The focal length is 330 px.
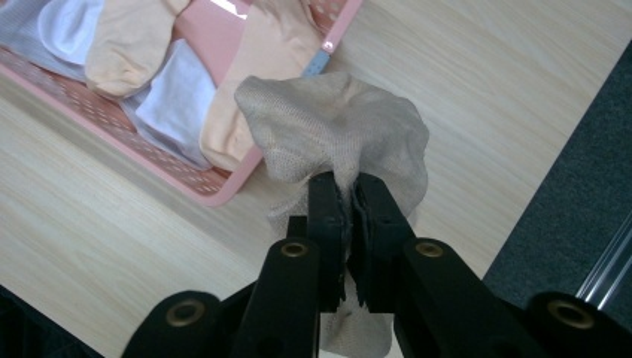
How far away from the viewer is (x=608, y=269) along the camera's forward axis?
3.216 feet

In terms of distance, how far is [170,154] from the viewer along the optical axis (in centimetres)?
29.7

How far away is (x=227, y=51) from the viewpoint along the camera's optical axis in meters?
0.33

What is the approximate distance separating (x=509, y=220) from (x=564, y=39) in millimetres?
197

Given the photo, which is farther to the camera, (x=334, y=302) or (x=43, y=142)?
(x=43, y=142)

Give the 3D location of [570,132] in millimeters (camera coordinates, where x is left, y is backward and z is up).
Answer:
(-262, -330, 48)

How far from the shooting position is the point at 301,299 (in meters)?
0.06

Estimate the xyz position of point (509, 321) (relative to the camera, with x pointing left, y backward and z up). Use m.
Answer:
(-0.031, -0.051, -0.023)

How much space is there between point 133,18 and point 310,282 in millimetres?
352

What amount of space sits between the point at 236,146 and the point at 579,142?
3.713 feet

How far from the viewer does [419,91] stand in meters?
0.33

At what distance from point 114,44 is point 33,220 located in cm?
19.4

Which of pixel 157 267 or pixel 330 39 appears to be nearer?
pixel 330 39

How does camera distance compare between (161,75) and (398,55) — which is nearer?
(161,75)

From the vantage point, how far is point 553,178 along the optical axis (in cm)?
99.3

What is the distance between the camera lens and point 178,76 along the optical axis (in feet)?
0.99

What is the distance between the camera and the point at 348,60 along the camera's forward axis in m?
0.33

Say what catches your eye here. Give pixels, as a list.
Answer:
- sock (339, 123)
